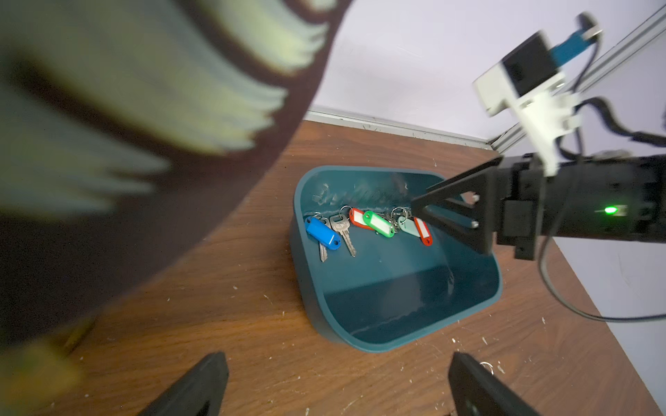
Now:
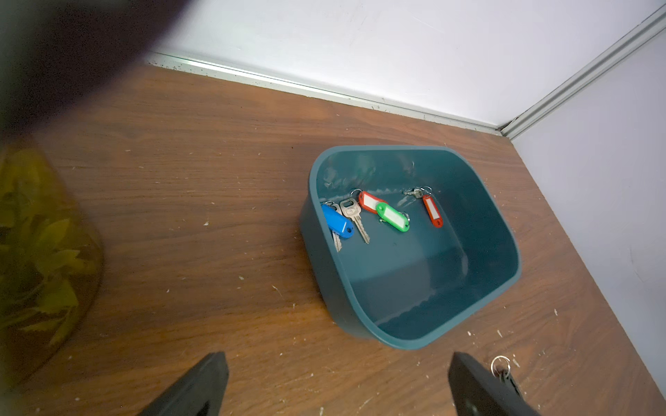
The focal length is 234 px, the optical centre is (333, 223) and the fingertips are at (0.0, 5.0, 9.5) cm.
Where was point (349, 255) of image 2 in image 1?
[334, 266]
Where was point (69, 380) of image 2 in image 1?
[80, 378]
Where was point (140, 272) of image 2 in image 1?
[143, 283]
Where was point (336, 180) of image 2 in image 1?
[326, 196]
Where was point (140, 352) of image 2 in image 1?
[143, 354]
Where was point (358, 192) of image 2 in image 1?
[348, 208]
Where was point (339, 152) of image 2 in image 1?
[326, 171]
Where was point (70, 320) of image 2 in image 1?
[82, 325]
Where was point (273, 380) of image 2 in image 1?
[262, 381]
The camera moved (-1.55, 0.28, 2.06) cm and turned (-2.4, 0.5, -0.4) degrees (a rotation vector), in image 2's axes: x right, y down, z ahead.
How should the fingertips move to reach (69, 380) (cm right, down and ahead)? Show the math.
Match in image 1: (80, 378)
Lens distortion: small
Corrected for the turn = (80, 378) rotated by (2.4, -0.5, 0.4) degrees = (81, 364)
Parallax in y = 364 - 380 = -16 px
Pixels from centre = 364 - 223 = 141 px
Depth = (focal length * move down - pixels from centre * move ahead) / parallax = (234 * 0.28 - 141 * 2.06) / (-16) = (65.52 - 290.46) / (-16) = -224.94 / (-16) = 14.1 cm
Right of the camera ≈ -16.1 cm
Down from the camera ≈ 8.8 cm
From the fingertips = (right, down, depth) - fingertips = (-16.1, 8.8, 14.1) - (0.0, 5.0, 9.5) = (-16.1, 3.8, 4.6) cm
If I closed now, would that point be between the fingertips? no
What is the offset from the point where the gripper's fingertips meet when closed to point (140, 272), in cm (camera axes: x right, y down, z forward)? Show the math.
Match in image 1: (143, 283)
Lens distortion: small
Corrected for the turn = (143, 283) rotated by (2.4, -0.5, 0.4) degrees = (141, 272)
Parallax in x = 141 - 140 = 1 px, too small to triangulate
Depth ≈ 16.8 cm
Right of the camera ≈ -13.9 cm
Down from the camera ≈ 3.2 cm
From the fingertips = (right, down, depth) - fingertips = (-13.9, 3.2, 16.8) - (0.0, 5.0, 9.5) = (-13.9, -1.8, 7.3) cm
If I closed now, would that point be between the fingertips? no
